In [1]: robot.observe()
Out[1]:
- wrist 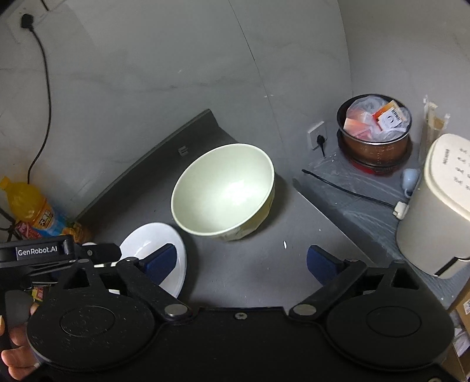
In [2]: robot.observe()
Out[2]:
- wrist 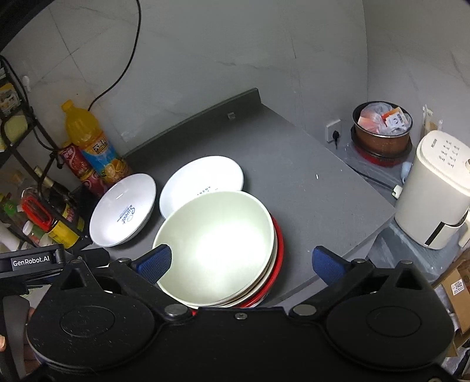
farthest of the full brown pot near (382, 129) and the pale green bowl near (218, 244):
the full brown pot
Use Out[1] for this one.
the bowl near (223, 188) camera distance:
343 mm
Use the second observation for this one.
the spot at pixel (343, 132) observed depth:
842 mm
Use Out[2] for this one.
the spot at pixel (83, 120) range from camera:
367 mm
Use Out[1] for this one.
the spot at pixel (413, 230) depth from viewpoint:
318 mm
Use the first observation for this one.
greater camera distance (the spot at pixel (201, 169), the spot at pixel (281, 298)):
the spot at pixel (201, 169)
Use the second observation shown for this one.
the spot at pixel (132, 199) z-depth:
462 mm
